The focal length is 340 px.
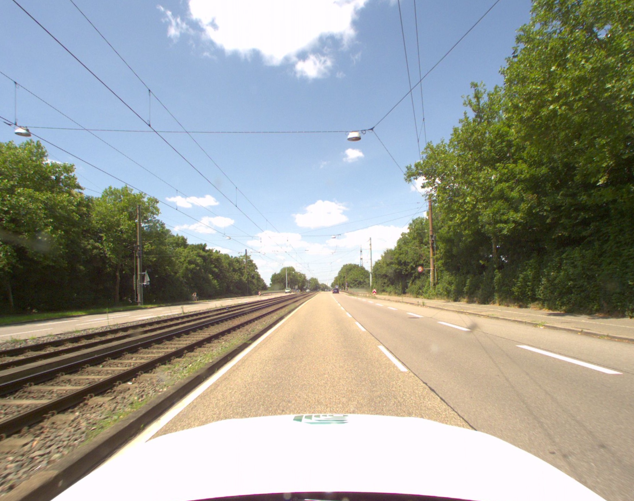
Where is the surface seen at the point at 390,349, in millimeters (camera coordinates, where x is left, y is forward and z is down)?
(-1820, 8101, 2401)

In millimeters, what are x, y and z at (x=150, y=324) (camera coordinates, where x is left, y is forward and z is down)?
(7581, 15134, 3363)

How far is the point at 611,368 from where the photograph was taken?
6082 millimetres

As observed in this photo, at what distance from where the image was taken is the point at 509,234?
1896 cm

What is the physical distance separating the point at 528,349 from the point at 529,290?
545 inches

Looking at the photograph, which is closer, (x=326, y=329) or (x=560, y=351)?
(x=560, y=351)

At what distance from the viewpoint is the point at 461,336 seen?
33.3ft

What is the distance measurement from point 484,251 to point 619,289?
43.3 ft

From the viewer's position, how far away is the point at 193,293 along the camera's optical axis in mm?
58811

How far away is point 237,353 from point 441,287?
3081cm

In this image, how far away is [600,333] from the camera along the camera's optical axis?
10.2 metres

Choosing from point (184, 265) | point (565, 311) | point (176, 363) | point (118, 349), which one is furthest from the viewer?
point (184, 265)

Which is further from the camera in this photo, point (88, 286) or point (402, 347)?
point (88, 286)

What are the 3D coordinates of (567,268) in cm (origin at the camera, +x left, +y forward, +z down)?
(-1232, 1666, 93)

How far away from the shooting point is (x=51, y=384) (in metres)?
5.63

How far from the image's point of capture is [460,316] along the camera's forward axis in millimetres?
17658

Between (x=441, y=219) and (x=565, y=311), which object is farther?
(x=441, y=219)

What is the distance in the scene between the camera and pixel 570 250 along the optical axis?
16.6 m

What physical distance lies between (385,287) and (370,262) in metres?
15.0

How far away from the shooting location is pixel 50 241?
28686 mm

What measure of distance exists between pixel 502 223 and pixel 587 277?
18.4 ft

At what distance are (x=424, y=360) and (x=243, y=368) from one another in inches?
144

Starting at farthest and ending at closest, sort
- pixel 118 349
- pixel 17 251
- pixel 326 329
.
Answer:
pixel 17 251, pixel 326 329, pixel 118 349
